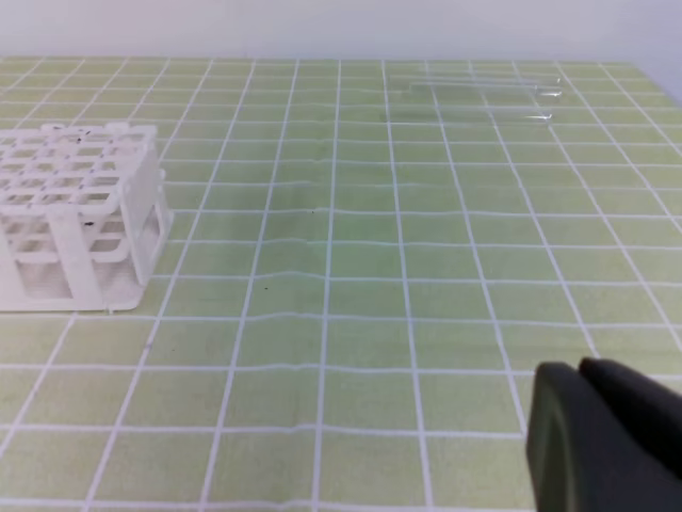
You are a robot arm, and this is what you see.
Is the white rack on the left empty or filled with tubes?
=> Empty
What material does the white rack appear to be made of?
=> The rack appears to be made of white plastic.
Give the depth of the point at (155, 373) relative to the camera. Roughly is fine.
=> 33 cm
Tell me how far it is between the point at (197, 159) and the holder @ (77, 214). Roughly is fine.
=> 21 cm
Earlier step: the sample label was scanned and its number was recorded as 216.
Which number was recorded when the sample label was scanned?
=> 216
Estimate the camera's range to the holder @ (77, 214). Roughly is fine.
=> 33 cm
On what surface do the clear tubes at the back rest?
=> A green surface with a white grid
